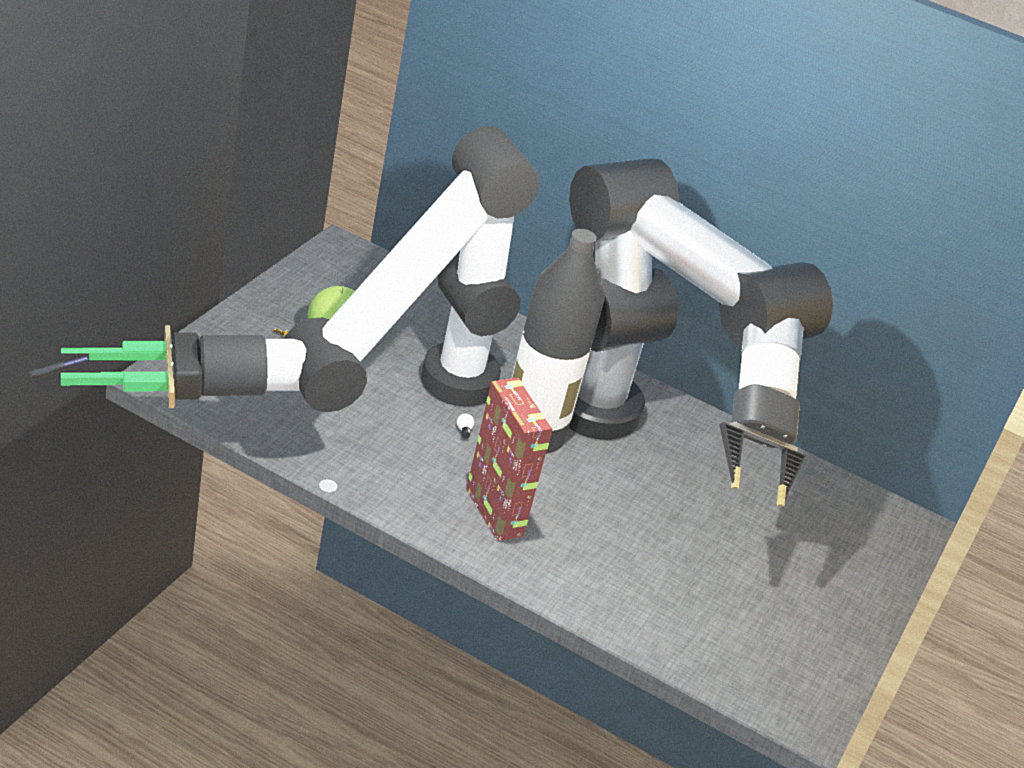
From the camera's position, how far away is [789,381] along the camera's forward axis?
1.93 meters

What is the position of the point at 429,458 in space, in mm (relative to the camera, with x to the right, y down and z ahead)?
(-104, 94, 2040)

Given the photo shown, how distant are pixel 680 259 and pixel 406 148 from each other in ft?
2.11

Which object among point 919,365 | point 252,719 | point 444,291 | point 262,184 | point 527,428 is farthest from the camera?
point 262,184

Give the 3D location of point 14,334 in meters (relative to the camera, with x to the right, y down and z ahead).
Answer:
(-0.667, -0.066, 2.158)

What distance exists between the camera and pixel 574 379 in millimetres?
2027

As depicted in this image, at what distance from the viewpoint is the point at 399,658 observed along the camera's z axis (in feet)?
9.57

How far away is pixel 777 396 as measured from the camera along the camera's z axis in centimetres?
192.6

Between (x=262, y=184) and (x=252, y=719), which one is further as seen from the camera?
(x=262, y=184)

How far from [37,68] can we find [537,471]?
77.9 cm

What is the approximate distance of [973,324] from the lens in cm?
216.4

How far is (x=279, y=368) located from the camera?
74.70 inches

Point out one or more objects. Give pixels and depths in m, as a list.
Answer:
- bottle [561, 333]: 1.970 m
- plug [55, 367]: 1.855 m

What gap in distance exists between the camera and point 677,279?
235.6 cm

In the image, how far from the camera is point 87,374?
1.85m

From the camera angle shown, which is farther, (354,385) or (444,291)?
(444,291)

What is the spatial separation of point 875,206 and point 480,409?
0.59 meters

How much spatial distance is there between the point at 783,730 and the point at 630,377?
53.3 cm
